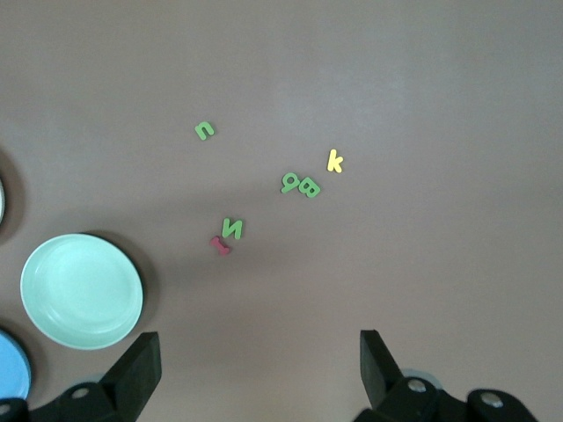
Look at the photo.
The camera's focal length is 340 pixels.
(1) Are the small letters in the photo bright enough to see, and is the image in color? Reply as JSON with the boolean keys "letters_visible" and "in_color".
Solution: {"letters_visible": true, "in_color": true}
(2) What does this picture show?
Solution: Small colorful letters lie scattered on a plain grayish surface, with a mint-green round dish and part of a blue one at the left and black gripper fingers at the bottom edge.
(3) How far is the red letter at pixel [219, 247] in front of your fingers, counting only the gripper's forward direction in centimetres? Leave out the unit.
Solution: 38.7
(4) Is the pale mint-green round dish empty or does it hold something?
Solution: It is empty
